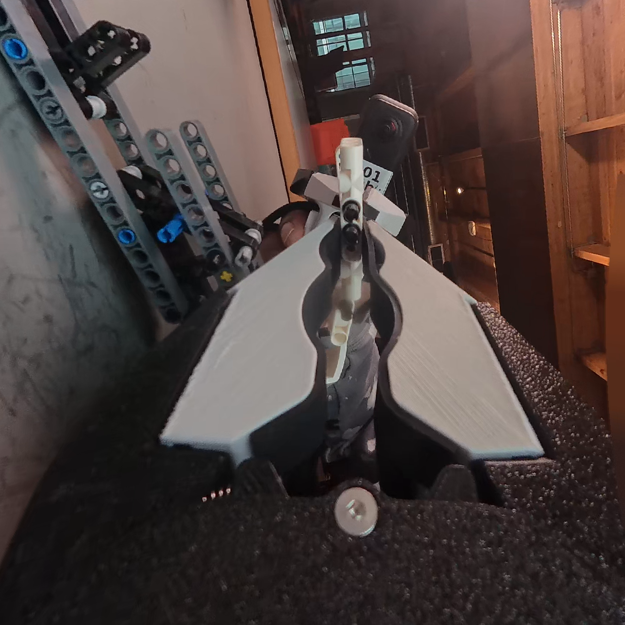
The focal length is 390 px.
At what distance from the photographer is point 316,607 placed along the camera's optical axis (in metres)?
0.048

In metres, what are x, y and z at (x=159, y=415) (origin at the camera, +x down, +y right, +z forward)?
(0.017, -0.026, 0.074)

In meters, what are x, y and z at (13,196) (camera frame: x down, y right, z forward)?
(-0.032, -0.079, 0.109)

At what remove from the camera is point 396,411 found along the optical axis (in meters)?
0.071

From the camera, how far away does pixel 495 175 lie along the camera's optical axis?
3.901 m

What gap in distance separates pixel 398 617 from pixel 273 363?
0.045 metres

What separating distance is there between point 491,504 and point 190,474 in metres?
0.046

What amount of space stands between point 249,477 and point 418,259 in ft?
0.237

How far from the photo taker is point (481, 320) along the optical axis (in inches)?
3.41

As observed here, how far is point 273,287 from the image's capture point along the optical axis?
0.333ft

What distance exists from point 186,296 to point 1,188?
0.210 ft

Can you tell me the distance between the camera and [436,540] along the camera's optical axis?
52 millimetres

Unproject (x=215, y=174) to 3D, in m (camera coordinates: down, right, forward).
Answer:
(-0.055, -0.037, 0.150)

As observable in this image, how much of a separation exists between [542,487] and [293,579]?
0.038m

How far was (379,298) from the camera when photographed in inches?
4.03

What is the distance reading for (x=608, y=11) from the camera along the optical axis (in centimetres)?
278.2

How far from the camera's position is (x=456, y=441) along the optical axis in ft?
0.215

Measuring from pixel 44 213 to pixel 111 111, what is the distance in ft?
0.141
